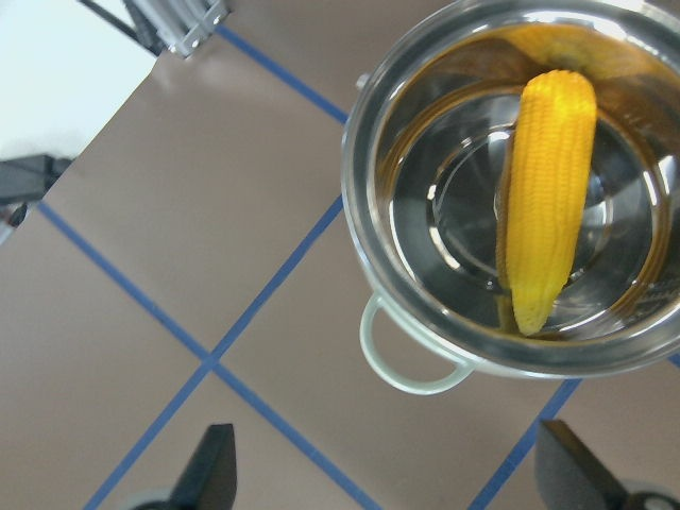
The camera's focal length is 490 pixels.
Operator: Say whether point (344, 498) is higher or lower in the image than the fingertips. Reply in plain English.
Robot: In the image, point (344, 498) appears lower than the fingertips.
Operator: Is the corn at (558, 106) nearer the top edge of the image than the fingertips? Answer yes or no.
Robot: Yes.
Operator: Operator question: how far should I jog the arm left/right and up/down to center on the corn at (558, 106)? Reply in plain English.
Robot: The alignment correction needed for the corn at (558, 106) in the end effector's frame is 127 mm right and 137 mm up.
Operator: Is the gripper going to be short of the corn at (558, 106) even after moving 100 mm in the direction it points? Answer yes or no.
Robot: Yes.
